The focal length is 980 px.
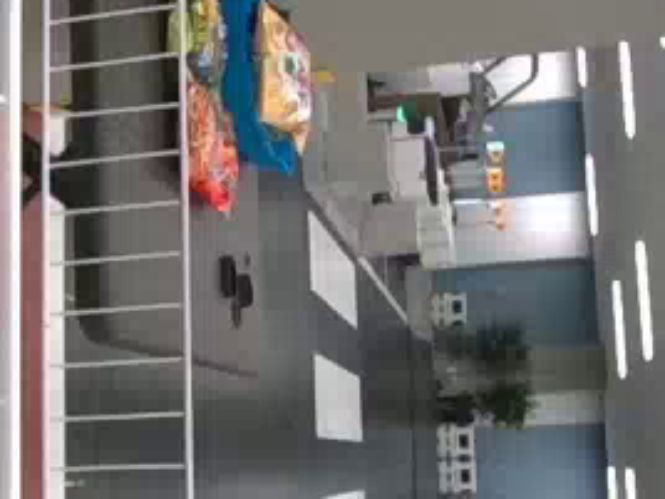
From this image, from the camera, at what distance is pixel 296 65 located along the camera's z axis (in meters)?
1.60

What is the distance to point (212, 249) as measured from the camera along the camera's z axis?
1.50m

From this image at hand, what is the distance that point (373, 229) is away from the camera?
25.451 feet

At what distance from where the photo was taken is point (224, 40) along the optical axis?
149.7 cm

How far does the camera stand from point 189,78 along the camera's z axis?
1348 millimetres

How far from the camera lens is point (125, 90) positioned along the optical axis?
120.0 cm
